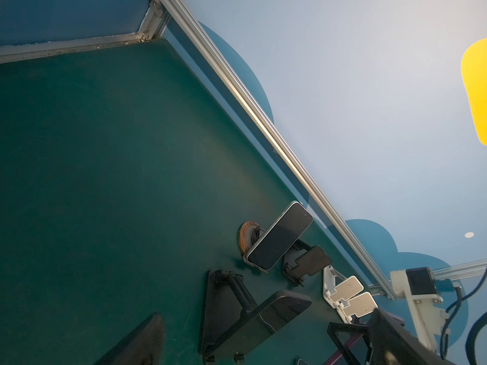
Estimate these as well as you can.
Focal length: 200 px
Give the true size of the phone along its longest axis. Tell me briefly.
My estimate is 14.3 cm.
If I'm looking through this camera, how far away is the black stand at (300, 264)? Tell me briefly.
Looks like 46.3 cm.
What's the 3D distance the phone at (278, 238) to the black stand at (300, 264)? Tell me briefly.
About 11.2 cm apart.
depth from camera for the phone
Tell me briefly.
It's roughly 39.2 cm from the lens.
